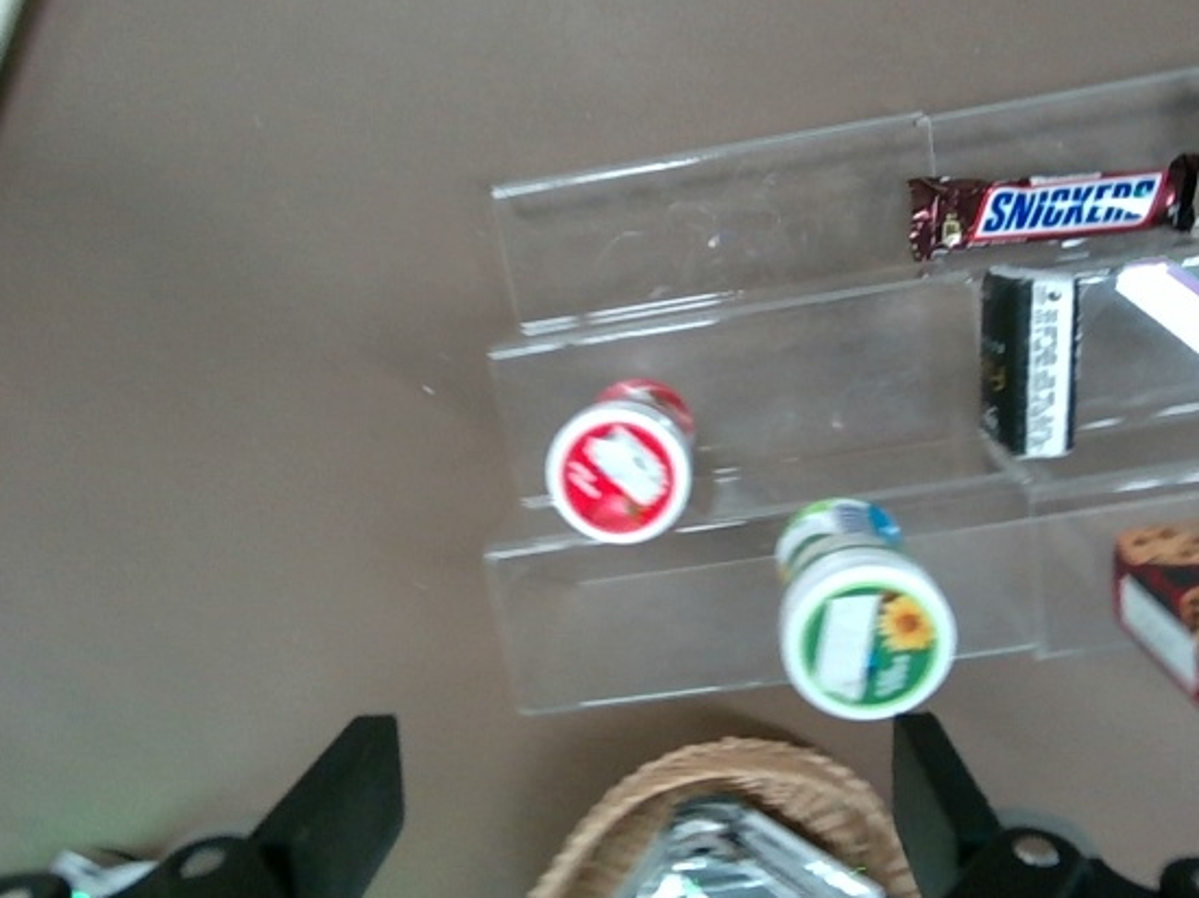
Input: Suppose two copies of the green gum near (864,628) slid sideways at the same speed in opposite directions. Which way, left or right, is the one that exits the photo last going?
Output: left
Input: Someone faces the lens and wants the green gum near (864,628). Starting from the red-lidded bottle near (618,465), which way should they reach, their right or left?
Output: left
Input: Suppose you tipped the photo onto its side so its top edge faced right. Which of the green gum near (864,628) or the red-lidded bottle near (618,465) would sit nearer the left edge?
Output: the green gum
